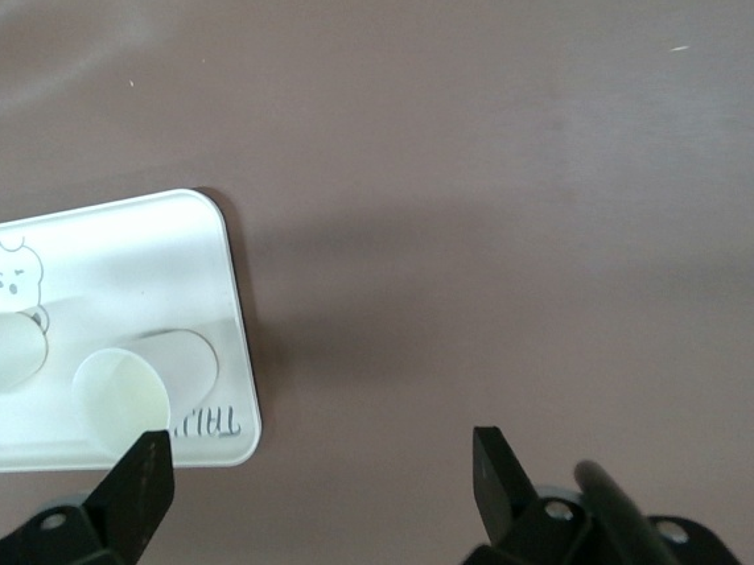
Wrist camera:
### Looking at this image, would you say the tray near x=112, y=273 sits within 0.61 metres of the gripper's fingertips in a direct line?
yes

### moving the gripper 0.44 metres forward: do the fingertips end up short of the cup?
no

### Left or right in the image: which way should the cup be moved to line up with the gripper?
right

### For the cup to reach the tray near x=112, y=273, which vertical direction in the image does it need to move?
up

